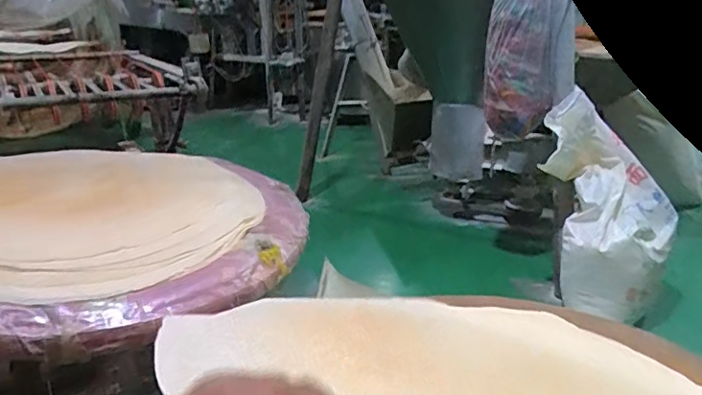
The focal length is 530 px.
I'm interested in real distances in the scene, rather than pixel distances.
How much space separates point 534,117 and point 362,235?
0.837 meters

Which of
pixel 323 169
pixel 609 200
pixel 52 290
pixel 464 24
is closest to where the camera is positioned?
pixel 52 290

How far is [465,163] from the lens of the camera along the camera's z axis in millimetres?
2175

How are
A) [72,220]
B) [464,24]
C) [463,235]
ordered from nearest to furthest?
[72,220], [464,24], [463,235]

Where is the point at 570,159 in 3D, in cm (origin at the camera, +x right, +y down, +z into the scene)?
(58.8, -10.2, 143.0)

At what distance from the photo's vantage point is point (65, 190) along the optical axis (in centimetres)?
104.5

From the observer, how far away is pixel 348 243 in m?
2.059

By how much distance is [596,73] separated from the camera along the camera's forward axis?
169.0 centimetres

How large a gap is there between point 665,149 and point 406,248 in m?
1.107

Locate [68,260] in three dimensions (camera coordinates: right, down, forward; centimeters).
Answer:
(-43.4, 9.7, 81.9)

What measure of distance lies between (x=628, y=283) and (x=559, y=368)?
831mm

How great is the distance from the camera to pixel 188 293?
0.818m

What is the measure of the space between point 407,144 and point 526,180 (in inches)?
24.83

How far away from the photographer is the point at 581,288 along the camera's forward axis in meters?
1.393

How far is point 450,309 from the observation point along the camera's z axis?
828 mm

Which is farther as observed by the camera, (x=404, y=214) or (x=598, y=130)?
(x=404, y=214)

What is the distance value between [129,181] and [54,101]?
331mm

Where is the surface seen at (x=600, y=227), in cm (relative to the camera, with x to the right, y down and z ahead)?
(63.8, 7.7, 136.1)

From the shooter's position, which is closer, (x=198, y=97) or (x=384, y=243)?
(x=198, y=97)

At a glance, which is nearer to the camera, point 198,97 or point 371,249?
point 198,97

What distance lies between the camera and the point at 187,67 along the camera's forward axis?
1374 mm

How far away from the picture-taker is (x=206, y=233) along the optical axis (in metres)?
0.924

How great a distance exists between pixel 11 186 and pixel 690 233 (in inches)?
94.95
